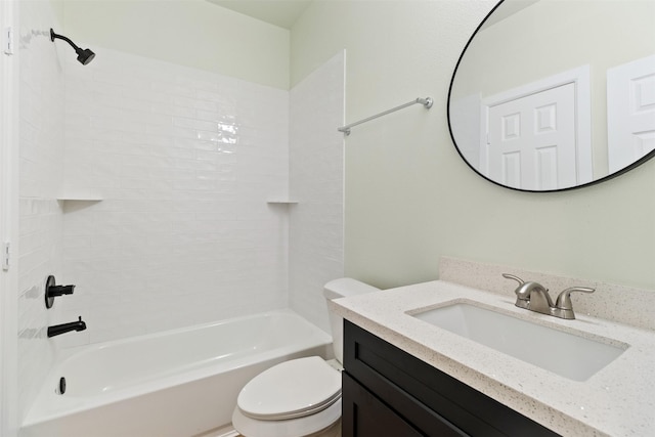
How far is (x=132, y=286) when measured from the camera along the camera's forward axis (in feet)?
6.55

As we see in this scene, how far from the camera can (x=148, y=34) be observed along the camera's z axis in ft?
6.61

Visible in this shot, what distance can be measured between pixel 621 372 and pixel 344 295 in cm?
107

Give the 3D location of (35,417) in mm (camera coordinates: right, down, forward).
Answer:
(-1149, 781, 1177)

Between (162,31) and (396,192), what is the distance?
1.96 meters

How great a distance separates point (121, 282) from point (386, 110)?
1974mm

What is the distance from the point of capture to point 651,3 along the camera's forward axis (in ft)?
2.42

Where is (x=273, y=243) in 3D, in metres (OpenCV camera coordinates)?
(-0.45, 0.21, 2.50)

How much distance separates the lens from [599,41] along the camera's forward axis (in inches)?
32.3

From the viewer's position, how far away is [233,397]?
5.12 ft

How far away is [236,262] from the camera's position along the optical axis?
2.35m

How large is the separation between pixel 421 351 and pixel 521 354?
39cm

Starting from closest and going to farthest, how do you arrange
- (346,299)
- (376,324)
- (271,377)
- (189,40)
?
1. (376,324)
2. (346,299)
3. (271,377)
4. (189,40)

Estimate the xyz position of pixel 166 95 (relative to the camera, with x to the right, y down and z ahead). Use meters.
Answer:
(-1.12, -0.85, 2.08)

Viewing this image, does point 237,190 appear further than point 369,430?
Yes

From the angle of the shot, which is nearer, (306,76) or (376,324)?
(376,324)

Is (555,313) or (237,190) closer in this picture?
(555,313)

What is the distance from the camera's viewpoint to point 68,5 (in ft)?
5.87

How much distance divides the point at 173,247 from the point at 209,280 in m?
0.36

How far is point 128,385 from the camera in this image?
1.84m

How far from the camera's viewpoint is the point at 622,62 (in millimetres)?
776

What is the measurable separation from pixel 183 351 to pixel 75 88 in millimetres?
1811

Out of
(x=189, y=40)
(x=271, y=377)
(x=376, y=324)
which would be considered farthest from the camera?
(x=189, y=40)
